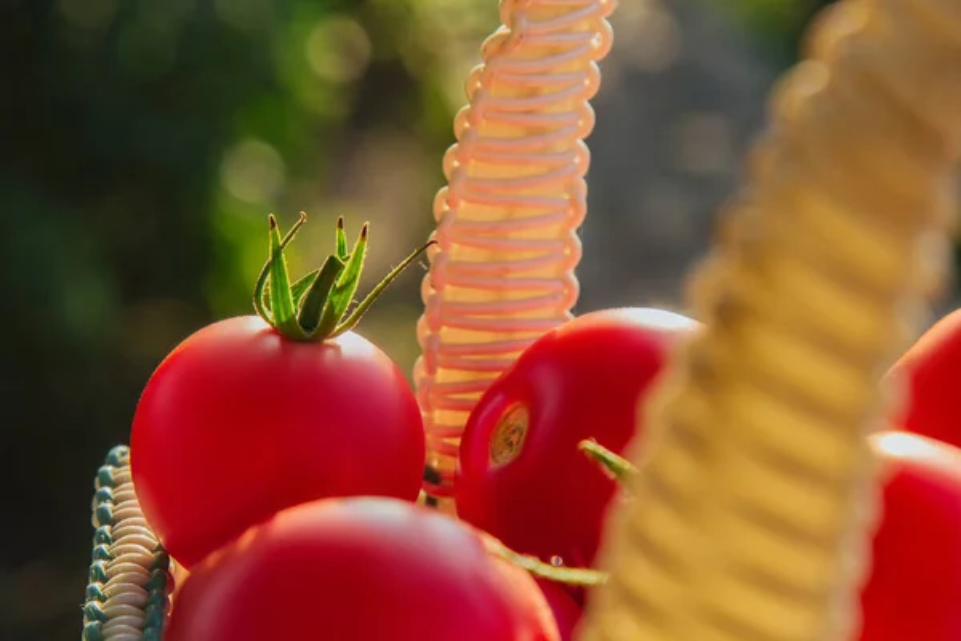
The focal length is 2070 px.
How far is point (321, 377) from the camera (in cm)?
38.3
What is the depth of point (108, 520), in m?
0.41
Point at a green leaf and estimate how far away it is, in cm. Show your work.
Position in the image: (282, 286)
Edge pixels: (273, 215), (289, 335)
Apparent span = sqrt((289 - 273)^2 + (335 - 215)^2) = 121 px
True span ≈ 2.3 cm
Depth = focal length * true span / apparent span = 2070 * 2.3 / 121 = 39.3 cm
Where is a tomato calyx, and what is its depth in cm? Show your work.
Position in the image: (317, 287)
Edge pixels: (253, 306), (434, 242)
Apparent span = sqrt((434 - 253)^2 + (306 - 242)^2) = 192 px
True span ≈ 3.6 cm
Depth = focal length * true span / apparent span = 2070 * 3.6 / 192 = 38.8 cm
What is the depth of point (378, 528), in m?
0.33
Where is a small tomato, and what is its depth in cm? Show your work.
Position in the image: (273, 414)
Edge pixels: (144, 513), (404, 263)
Apparent span = sqrt((404 - 144)^2 + (513 - 263)^2) = 361 px
True span ≈ 6.7 cm
Depth = focal length * true span / apparent span = 2070 * 6.7 / 361 = 38.4 cm
